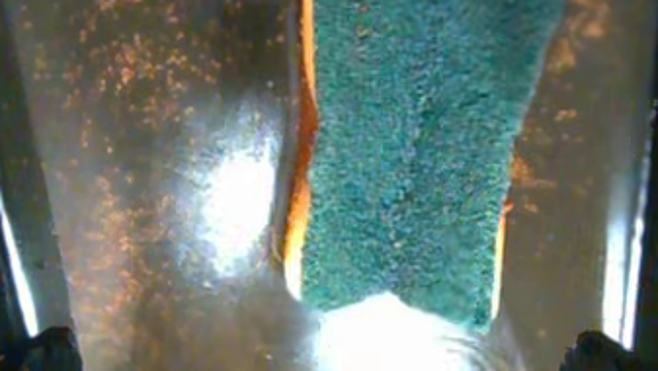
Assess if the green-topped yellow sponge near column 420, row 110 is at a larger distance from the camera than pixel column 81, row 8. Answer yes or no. No
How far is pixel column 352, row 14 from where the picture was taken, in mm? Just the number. 121
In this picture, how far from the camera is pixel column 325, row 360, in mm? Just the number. 189
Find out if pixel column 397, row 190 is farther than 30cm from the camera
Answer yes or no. No
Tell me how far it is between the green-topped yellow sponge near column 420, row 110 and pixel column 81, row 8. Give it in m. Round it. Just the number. 0.09
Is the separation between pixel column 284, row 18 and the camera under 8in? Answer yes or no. Yes
